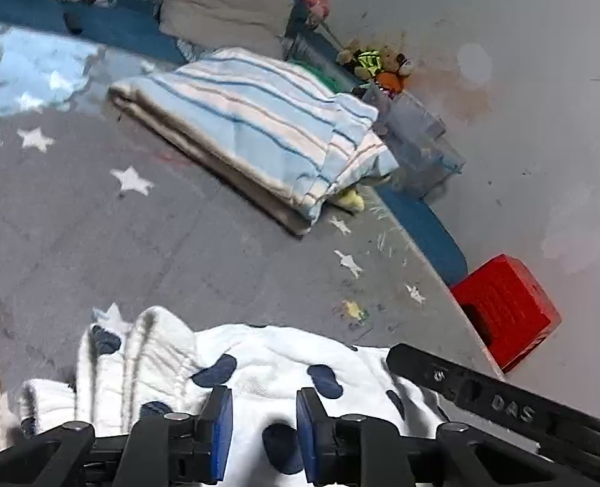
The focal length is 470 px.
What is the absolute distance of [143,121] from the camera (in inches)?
13.41

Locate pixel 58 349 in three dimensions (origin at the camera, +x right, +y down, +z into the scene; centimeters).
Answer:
(-10.2, 4.3, 17.4)

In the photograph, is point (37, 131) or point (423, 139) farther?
point (423, 139)

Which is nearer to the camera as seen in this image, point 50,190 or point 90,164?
point 50,190

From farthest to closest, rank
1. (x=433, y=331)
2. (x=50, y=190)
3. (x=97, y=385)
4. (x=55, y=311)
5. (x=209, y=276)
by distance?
(x=433, y=331)
(x=209, y=276)
(x=50, y=190)
(x=55, y=311)
(x=97, y=385)

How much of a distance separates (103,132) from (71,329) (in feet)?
0.56

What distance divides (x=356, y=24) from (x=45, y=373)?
2.31m

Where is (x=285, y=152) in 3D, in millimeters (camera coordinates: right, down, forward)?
(-11, -71, 358)

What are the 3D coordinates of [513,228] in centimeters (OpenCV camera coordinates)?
(79.5, -6.7, 160.6)

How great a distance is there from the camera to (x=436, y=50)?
72.63 inches

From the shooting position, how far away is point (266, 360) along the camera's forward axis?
0.18 meters

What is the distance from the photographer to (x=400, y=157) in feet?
5.47

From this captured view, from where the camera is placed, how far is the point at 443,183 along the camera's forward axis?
5.875 feet

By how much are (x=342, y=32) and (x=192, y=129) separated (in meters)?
2.11

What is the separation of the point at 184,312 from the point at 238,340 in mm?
65

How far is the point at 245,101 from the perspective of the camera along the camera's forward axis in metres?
0.38

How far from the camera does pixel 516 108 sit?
160.4cm

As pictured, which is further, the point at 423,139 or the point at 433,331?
the point at 423,139

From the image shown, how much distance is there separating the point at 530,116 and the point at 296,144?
1548mm

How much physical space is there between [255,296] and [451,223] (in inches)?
64.10

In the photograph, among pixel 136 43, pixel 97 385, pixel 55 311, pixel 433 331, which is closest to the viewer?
pixel 97 385

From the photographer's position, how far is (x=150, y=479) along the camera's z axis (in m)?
0.07

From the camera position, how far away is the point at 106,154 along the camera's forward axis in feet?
0.94
